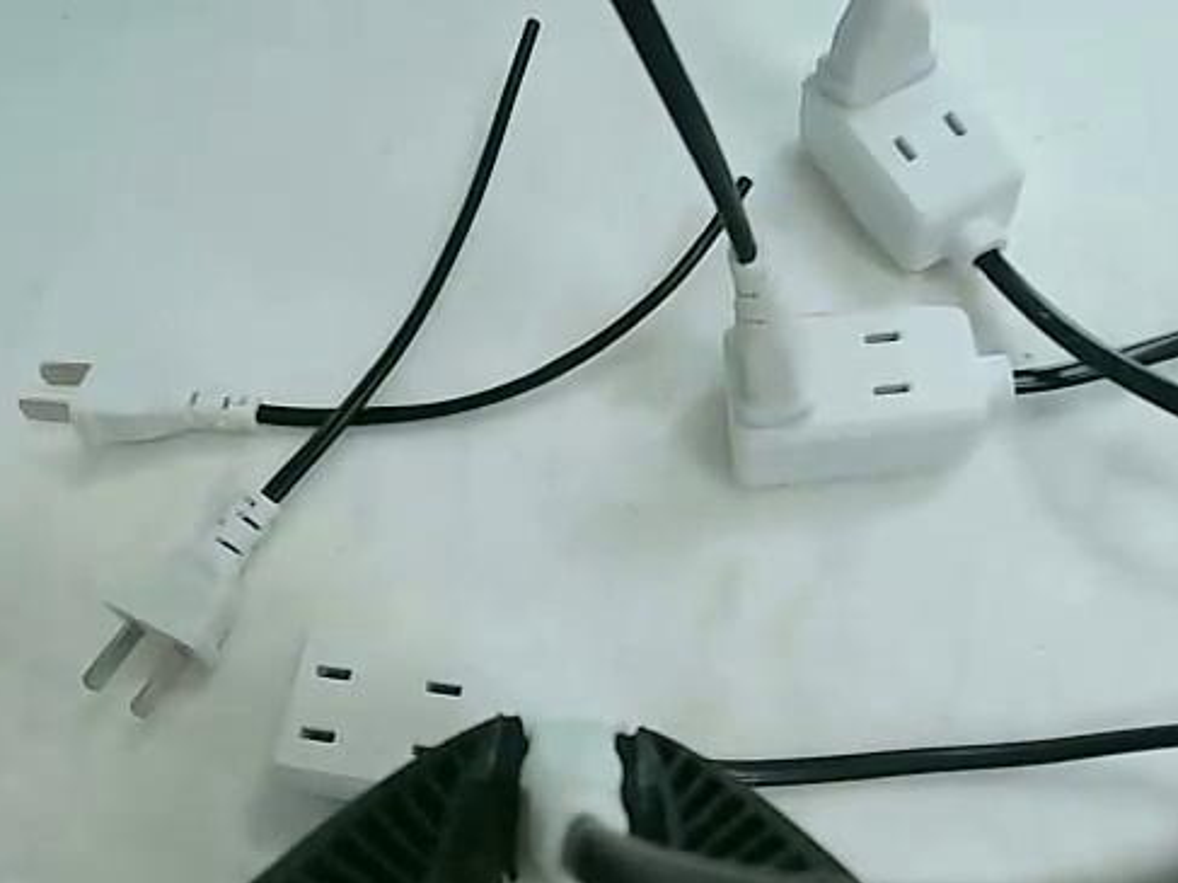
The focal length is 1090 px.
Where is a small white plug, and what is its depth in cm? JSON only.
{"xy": [112, 405], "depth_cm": 25.3}
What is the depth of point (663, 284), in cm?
25.2
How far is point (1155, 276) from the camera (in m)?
0.240
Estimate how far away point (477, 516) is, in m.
0.238
